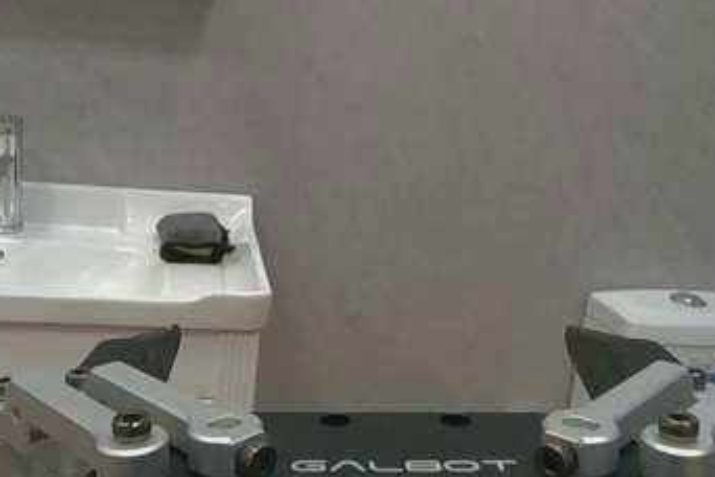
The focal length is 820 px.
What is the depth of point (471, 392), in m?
1.587
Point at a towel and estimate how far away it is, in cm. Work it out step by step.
Location: (195, 237)
Endpoints: (157, 238), (228, 238)
Size in the image = 228 - 157 = 71 px
True size: about 10.7 cm
Depth = focal length * true size / size in the image = 820 * 10.7 / 71 = 123.6 cm
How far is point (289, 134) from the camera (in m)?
1.442
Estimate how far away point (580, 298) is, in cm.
159.4
